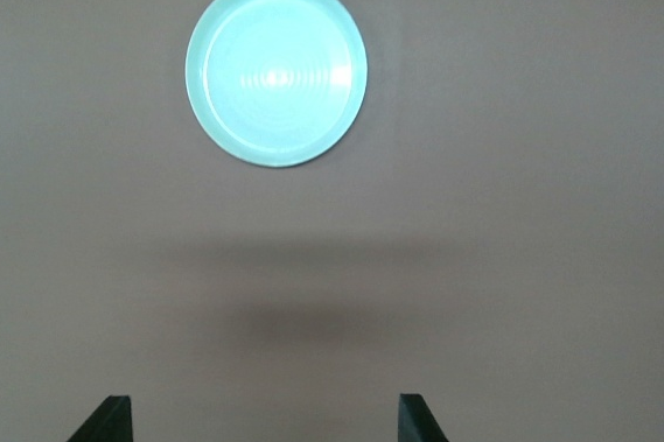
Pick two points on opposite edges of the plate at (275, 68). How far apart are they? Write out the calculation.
Physical size ≈ 18.7 cm
Edge pixels: (186, 70), (367, 70)
Size in pixels = 367 - 186 = 181 px
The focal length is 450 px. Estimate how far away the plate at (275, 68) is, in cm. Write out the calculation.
Distance = focal length · physical size / size in pixels = 450 · 18.7 / 181 = 46.5 cm
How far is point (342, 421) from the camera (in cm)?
53.8
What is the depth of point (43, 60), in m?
0.480
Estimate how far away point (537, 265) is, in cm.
49.0
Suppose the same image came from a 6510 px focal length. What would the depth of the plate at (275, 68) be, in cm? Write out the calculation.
Distance = focal length · physical size / size in pixels = 6510 · 18.7 / 181 = 672.6 cm
